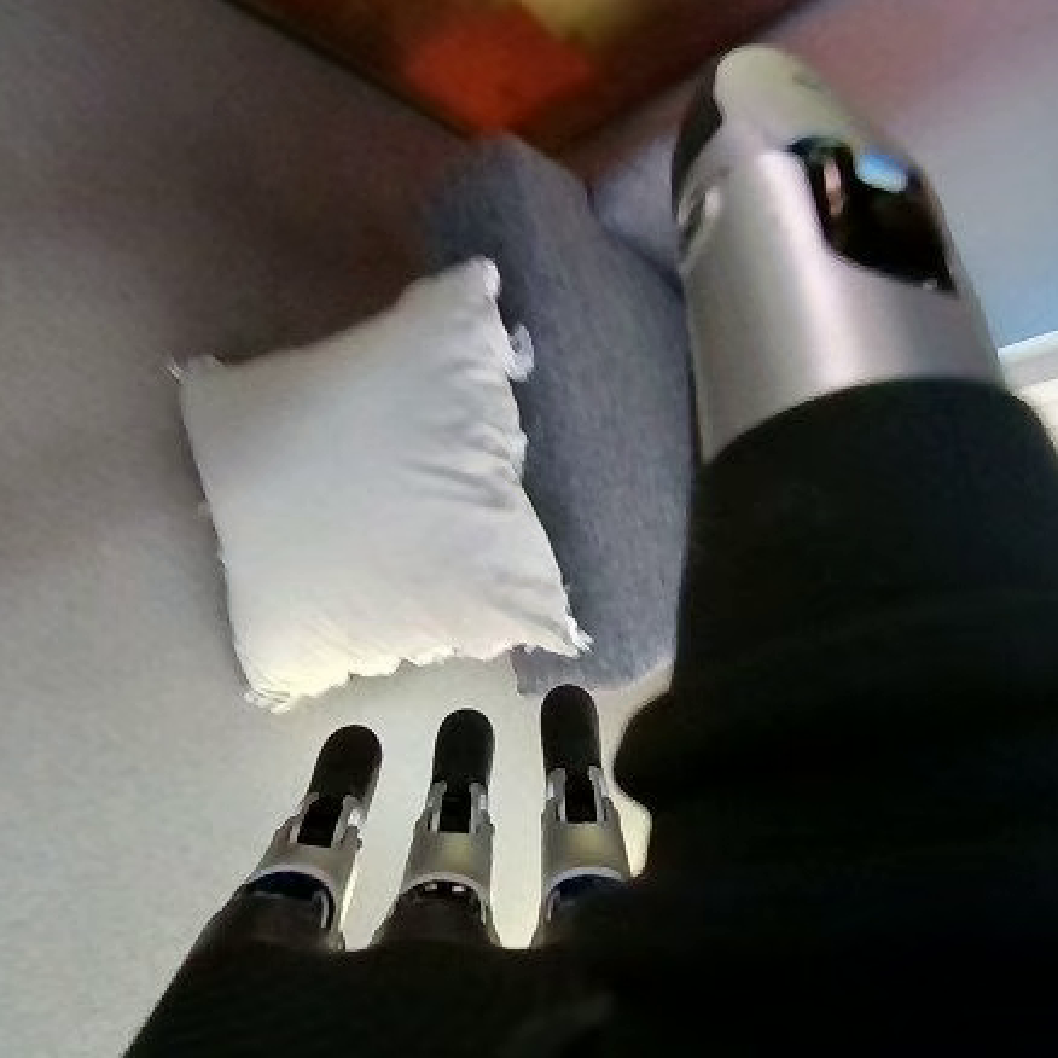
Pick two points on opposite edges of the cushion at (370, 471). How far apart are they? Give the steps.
Actual span ≈ 33.2 cm
Edge pixels: (339, 334), (415, 663)
Span in pixels = sqrt((415 - 339)^2 + (663 - 334)^2) = 338 px
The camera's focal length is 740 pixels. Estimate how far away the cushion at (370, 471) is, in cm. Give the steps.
Distance = focal length * actual span / span in pixels = 740 * 33.2 / 338 = 72.7 cm
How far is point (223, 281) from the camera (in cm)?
87.3
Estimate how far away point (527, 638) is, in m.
0.703
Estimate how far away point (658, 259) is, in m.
1.004
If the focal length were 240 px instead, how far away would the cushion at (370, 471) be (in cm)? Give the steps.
Distance = focal length * actual span / span in pixels = 240 * 33.2 / 338 = 23.6 cm
